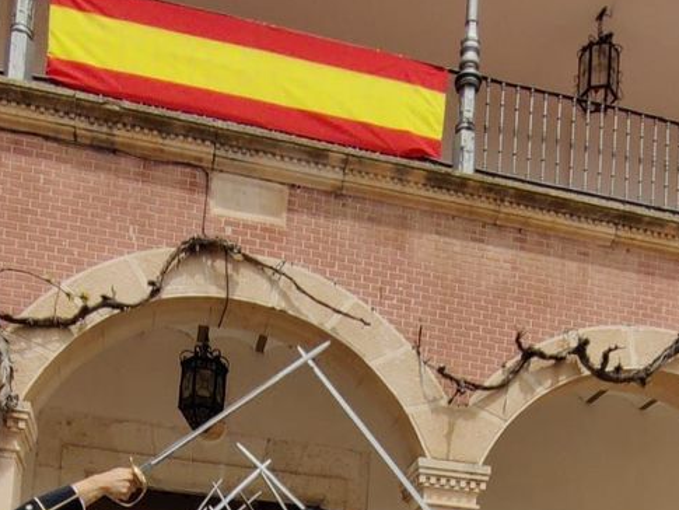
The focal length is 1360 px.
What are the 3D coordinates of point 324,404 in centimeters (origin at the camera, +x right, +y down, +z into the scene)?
(-13, 130, 1184)

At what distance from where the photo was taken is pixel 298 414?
1176cm

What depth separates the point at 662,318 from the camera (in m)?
10.4

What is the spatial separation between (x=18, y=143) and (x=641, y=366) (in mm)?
4798

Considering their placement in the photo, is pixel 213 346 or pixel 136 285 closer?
pixel 136 285

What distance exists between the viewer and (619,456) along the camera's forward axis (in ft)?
42.2

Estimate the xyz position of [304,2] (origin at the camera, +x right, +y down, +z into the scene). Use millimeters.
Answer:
(-333, -2403, 12972)

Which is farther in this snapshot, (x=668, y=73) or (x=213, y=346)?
(x=668, y=73)

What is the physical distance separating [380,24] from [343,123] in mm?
3533

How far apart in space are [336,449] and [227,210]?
10.2 feet

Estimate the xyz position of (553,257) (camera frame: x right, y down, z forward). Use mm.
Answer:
(1604, 16, 10214)

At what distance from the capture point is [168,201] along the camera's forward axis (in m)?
9.37

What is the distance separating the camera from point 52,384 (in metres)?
9.10

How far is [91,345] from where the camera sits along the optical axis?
9244 mm

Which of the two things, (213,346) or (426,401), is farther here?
(213,346)

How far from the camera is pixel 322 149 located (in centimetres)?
964

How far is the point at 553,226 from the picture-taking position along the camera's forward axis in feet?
33.5

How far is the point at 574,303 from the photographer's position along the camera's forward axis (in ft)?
33.4

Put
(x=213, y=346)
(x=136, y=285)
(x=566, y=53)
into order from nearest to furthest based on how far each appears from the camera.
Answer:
(x=136, y=285)
(x=213, y=346)
(x=566, y=53)

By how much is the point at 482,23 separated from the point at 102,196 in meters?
5.59

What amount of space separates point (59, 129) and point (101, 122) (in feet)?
0.94

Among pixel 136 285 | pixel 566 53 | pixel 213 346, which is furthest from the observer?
pixel 566 53

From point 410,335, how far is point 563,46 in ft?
17.0
